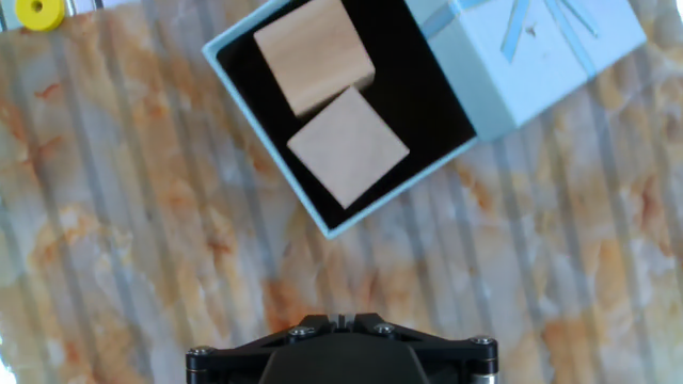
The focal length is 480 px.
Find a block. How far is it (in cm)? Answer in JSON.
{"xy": [310, 43], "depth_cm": 31.3}
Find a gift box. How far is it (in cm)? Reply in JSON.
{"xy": [480, 60], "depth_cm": 27.7}
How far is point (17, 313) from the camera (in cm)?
39.5
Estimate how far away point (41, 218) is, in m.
0.39
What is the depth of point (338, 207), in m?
0.32
